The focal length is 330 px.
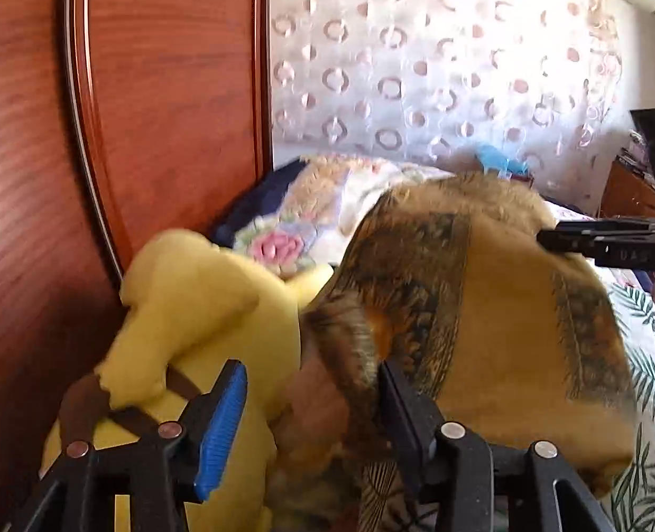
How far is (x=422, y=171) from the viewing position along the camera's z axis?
1.11 metres

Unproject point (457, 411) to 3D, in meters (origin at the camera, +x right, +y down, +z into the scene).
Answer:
(0.048, 0.052, 0.104)

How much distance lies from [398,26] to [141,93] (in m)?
1.46

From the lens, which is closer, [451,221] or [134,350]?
[451,221]

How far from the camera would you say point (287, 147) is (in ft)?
6.14

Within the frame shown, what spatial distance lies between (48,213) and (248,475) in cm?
43.4

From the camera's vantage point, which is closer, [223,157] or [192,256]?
[192,256]

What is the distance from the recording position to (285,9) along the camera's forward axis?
4.537 feet

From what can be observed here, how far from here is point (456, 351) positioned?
0.396 feet

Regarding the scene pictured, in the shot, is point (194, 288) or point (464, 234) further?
point (194, 288)

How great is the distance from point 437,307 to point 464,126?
1.76 meters

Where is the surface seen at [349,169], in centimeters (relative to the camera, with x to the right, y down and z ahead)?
(7.0, -30.4, 100.6)

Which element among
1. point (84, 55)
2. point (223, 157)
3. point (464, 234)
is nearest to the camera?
point (464, 234)

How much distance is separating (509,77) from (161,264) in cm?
184.9

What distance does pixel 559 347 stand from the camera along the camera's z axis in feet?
0.38

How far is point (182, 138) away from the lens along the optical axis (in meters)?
0.61

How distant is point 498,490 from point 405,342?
2.80 inches

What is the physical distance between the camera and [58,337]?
0.37 metres

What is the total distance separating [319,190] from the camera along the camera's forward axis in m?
0.84

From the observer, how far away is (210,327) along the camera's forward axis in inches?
10.72

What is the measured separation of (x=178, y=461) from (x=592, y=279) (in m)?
0.21

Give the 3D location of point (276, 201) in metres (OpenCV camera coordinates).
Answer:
(-0.120, -0.155, 0.764)

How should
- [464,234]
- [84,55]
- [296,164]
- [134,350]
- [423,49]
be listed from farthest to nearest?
[423,49]
[296,164]
[84,55]
[134,350]
[464,234]
